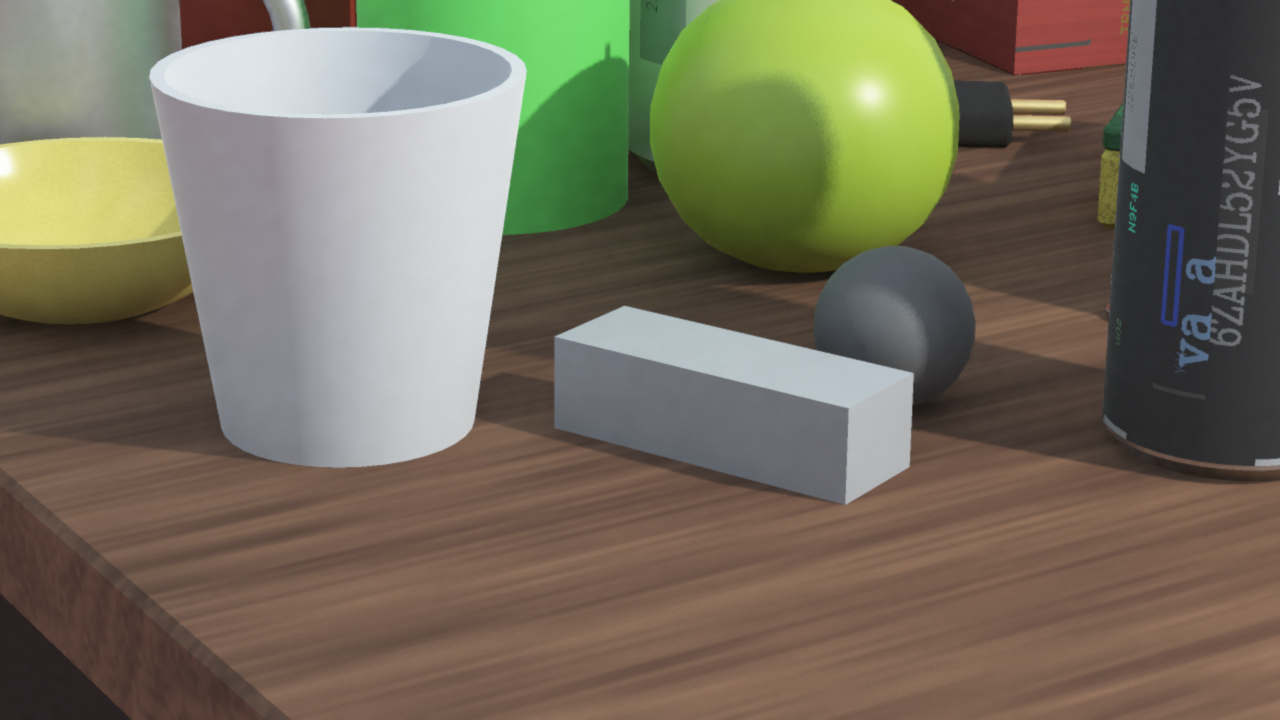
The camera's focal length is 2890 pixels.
Checking: how far is the block seen at (734, 403) from my camera right now? No need to be exact.
Approximately 59 centimetres.

Checking: how far is the cup seen at (342, 231) from my camera right now? No need to be exact.
Approximately 58 centimetres.

Checking: how far is the ball seen at (898, 317) from my camera right now? No need to be exact.
Approximately 62 centimetres.

Checking: how far is the bowl seen at (88, 211) from my camera right now? No need to be exact.
Approximately 74 centimetres.

Checking: how far is point (1268, 57) from my camera right now? No need to be exact.
Approximately 56 centimetres.

Checking: how far is point (989, 396) from my camera right now? No need to be exact.
Approximately 65 centimetres.

